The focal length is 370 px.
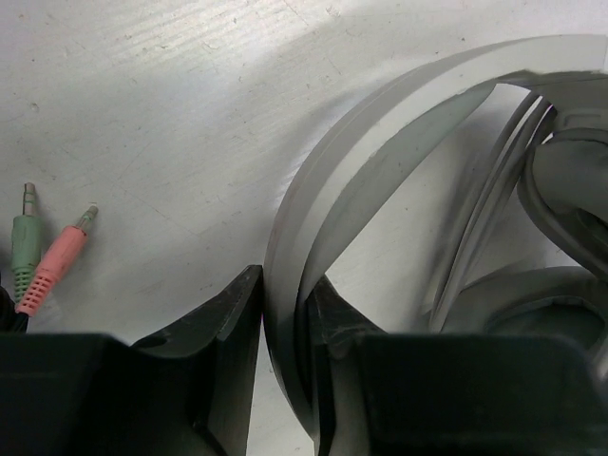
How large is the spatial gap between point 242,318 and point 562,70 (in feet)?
0.340

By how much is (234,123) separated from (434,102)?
0.085m

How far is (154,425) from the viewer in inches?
2.11

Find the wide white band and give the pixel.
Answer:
(380, 142)

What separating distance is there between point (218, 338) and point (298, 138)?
0.341 ft

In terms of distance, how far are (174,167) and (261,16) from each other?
0.219 ft

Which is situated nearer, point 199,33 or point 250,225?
point 199,33

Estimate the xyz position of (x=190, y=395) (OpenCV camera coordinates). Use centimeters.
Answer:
(-1.7, 2.7, 6.0)

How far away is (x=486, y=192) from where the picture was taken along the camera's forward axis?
0.161 m

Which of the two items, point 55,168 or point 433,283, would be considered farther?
point 433,283

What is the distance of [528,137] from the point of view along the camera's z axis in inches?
5.43

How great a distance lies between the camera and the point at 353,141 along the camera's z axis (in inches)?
3.64

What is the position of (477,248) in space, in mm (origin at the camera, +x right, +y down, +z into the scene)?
(84, 8, 172)

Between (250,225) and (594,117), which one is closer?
(594,117)

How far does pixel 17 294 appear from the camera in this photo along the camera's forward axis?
121mm

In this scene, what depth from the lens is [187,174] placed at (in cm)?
15.2

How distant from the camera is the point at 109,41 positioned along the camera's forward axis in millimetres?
129

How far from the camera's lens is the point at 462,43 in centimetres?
16.5
